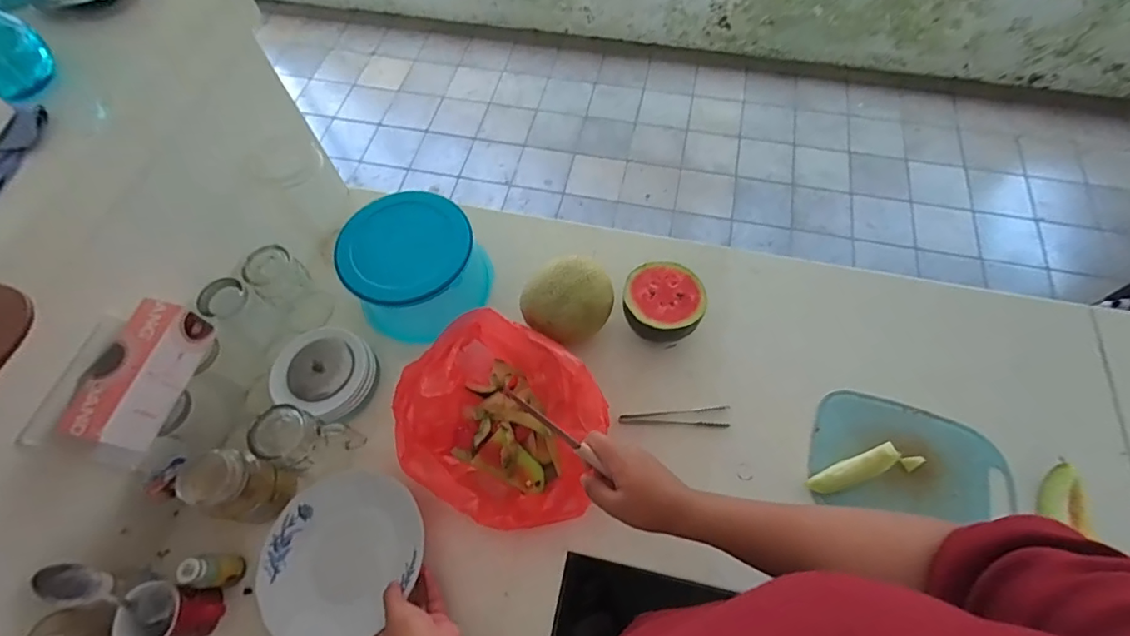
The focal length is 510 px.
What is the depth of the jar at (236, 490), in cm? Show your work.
Edge pixels: (177, 471), (292, 498)
Physical span: about 14.1 cm
Span in the image = sqrt((292 - 177)^2 + (498 - 471)^2) = 118 px
Distance = focal length * physical span / span in the image = 510 * 14.1 / 118 = 60.9 cm
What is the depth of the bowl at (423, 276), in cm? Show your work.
Edge pixels: (367, 204), (449, 325)
Physical span: about 22.4 cm
Span in the image = sqrt((449 - 367)^2 + (325 - 204)^2) = 146 px
Distance = focal length * physical span / span in the image = 510 * 22.4 / 146 = 78.2 cm
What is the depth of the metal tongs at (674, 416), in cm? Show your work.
Edge pixels: (618, 421), (728, 422)
Physical span: about 15.3 cm
Span in the image = sqrt((728 - 618)^2 + (422 - 421)^2) = 110 px
Distance = focal length * physical span / span in the image = 510 * 15.3 / 110 = 70.9 cm
